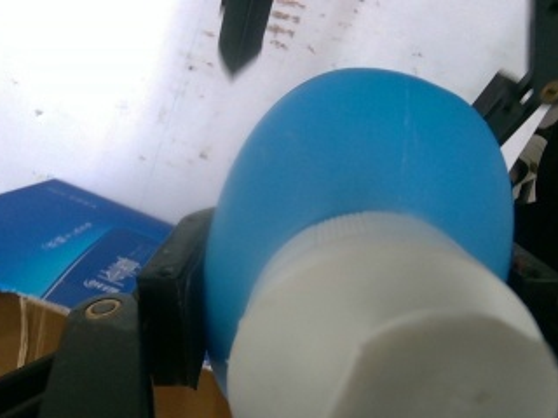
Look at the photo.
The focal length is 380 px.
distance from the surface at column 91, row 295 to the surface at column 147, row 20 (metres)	0.229
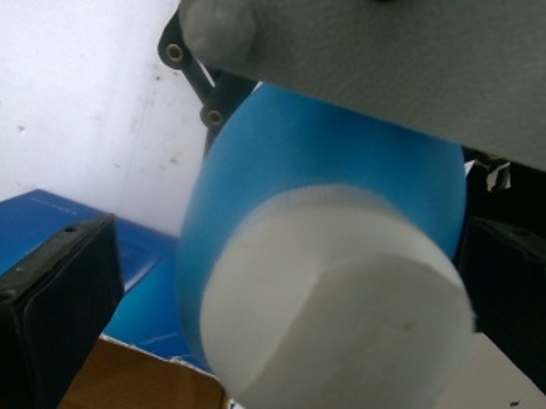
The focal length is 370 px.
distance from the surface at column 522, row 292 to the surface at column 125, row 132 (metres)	0.337
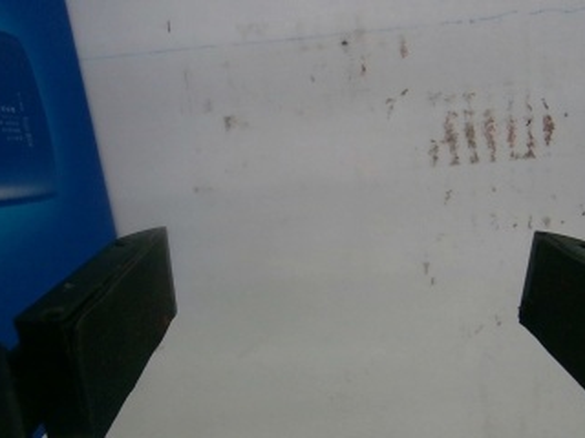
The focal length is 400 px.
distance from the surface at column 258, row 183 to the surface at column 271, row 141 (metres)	0.025
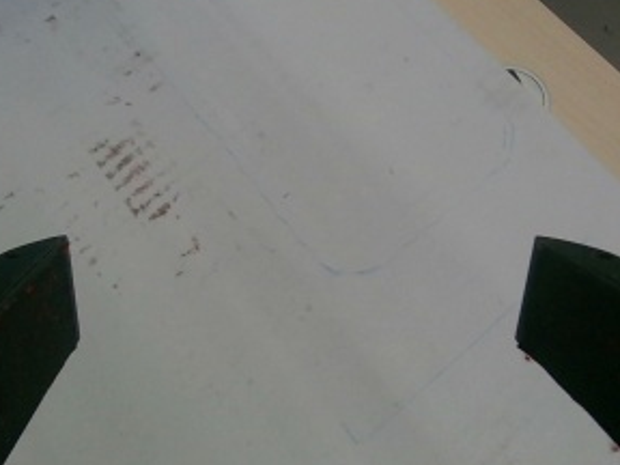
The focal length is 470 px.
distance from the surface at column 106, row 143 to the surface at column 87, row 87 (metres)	0.048
